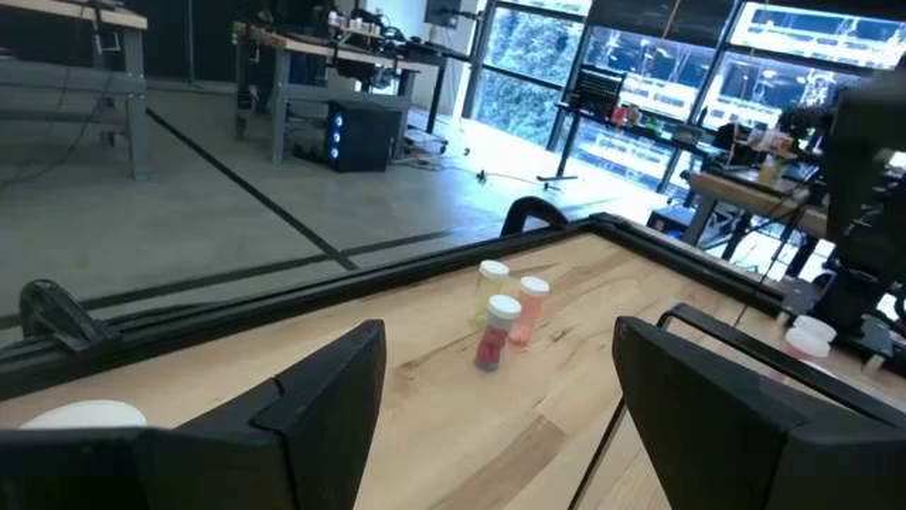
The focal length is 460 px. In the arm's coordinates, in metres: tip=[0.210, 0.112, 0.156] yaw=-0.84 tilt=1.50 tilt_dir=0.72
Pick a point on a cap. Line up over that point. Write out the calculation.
Cap: at (504, 306)
Going straight down, the gripper lands: below the image
Offset right in the image ≈ 0.056 m
Offset up in the image ≈ 0.226 m
Image right, in the arm's axes = (cos(yaw), sin(yaw)) = (cos(-0.84), sin(-0.84)) = (0.667, -0.745)
Image up, in the arm's axes = (-sin(yaw), cos(yaw)) = (0.745, 0.667)
Move = offset right × image right + offset up × image up = 0.056 × (0.667, -0.745) + 0.226 × (0.745, 0.667) = (0.206, 0.109) m
Target = tip + move = (0.210, 0.112) + (0.206, 0.109) = (0.416, 0.221) m
Distance to move = √(0.206² + 0.109²) = 0.233 m
Lined up before the move (within 0.02 m)? 0.233 ≥ 0.02, so no
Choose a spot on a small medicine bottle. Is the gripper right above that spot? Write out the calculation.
Small medicine bottle: at (532, 285)
Going straight down, the gripper lands: below the image
Offset right in the image ≈ 0.087 m
Offset up in the image ≈ 0.275 m
Image right, in the arm's axes = (cos(yaw), sin(yaw)) = (cos(-0.84), sin(-0.84)) = (0.667, -0.745)
Image up, in the arm's axes = (-sin(yaw), cos(yaw)) = (0.745, 0.667)
Move = offset right × image right + offset up × image up = 0.087 × (0.667, -0.745) + 0.275 × (0.745, 0.667) = (0.263, 0.119) m
Target = tip + move = (0.210, 0.112) + (0.263, 0.119) = (0.473, 0.231) m
Distance to move = √(0.263² + 0.119²) = 0.289 m
Lined up (within 0.02 m)? 0.289 ≥ 0.02, so no
